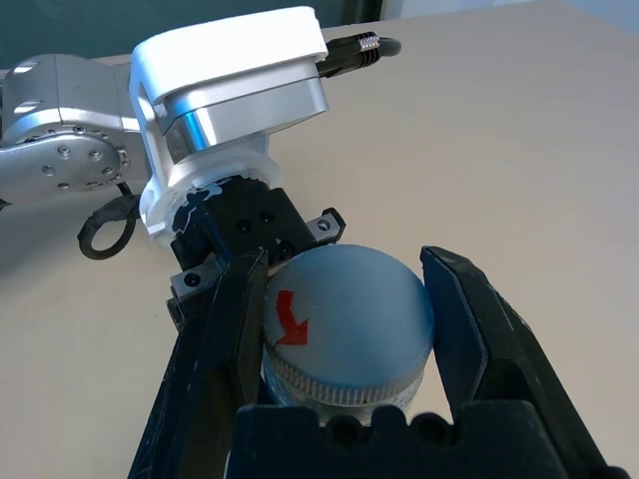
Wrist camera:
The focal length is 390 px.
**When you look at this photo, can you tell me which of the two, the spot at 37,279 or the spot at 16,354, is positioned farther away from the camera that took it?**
the spot at 37,279

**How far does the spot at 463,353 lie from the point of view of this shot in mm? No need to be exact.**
approx. 91 mm

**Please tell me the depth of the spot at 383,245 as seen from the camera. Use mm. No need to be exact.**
approx. 376 mm

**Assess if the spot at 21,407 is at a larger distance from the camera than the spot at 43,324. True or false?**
false

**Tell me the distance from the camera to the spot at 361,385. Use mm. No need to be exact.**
approx. 98 mm

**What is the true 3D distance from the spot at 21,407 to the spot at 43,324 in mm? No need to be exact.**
approx. 64 mm

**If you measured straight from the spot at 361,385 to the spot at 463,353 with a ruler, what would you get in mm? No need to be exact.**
approx. 26 mm

